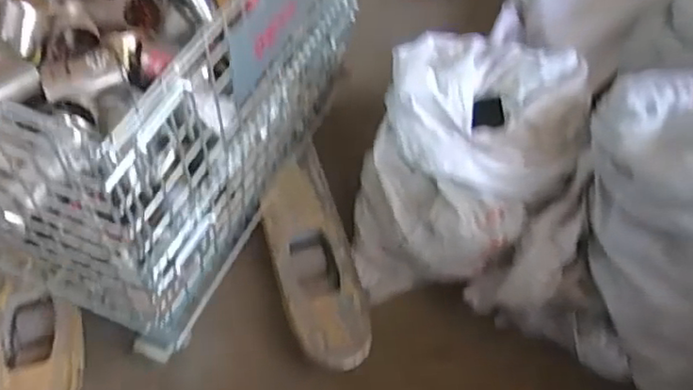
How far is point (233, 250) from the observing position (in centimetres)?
119.8

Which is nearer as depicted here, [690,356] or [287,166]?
[690,356]

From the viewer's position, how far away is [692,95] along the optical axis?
1019 mm

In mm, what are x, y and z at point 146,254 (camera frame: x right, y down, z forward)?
(-277, 83, 839)

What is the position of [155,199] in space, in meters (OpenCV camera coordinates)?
(-0.250, 0.006, 0.796)

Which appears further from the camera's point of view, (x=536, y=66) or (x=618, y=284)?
(x=536, y=66)

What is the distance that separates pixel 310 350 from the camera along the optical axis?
1123mm

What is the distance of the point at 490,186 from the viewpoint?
103.0cm

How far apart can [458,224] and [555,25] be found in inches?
30.37

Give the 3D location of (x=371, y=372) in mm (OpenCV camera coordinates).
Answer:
(51, 365, 1248)

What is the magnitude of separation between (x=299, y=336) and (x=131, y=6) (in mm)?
757

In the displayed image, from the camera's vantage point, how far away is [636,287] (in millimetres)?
956

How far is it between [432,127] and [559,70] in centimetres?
35.1

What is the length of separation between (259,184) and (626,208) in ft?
2.141

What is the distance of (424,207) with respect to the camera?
1.102 m

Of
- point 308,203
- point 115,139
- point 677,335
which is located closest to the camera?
point 115,139

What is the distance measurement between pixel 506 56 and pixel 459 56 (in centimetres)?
9.9

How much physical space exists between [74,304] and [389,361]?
24.33 inches

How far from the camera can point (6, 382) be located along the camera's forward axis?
1.020 metres

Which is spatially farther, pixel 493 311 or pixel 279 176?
pixel 279 176

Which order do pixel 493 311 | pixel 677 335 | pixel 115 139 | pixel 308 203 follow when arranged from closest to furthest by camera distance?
pixel 115 139
pixel 677 335
pixel 493 311
pixel 308 203

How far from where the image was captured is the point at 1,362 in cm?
106.0

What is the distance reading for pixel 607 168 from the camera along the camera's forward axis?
921mm
